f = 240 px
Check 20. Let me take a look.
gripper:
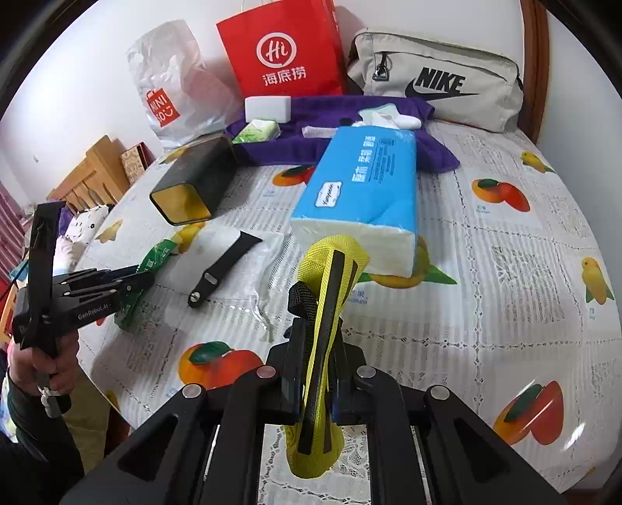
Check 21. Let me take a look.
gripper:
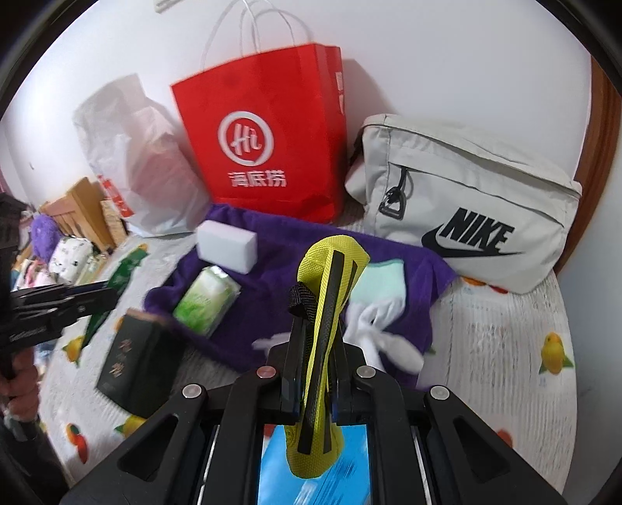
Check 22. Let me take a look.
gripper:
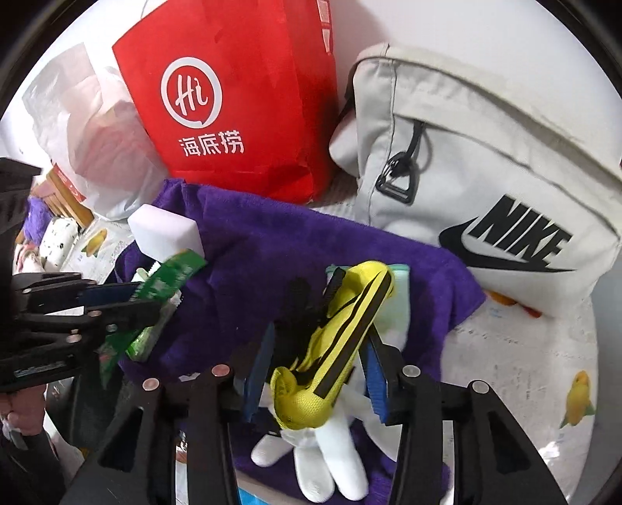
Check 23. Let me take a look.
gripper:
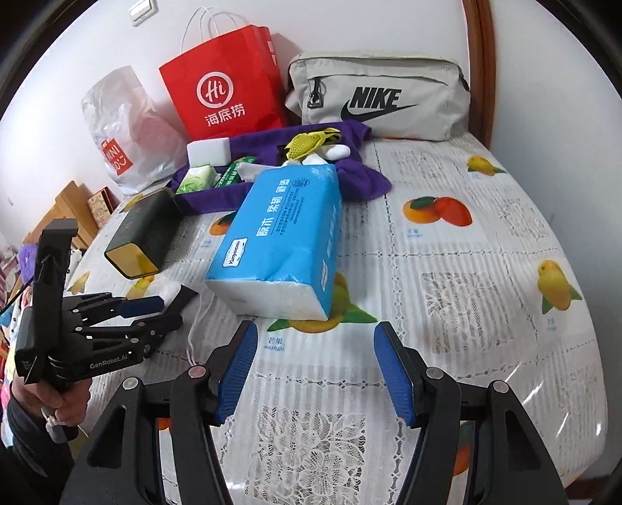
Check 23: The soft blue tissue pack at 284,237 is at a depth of 18 centimetres.
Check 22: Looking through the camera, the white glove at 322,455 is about 11 centimetres away.
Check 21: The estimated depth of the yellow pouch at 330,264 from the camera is 10 centimetres.
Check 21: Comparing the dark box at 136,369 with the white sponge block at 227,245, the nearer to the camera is the dark box.
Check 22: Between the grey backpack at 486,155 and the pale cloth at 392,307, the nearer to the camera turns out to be the grey backpack.
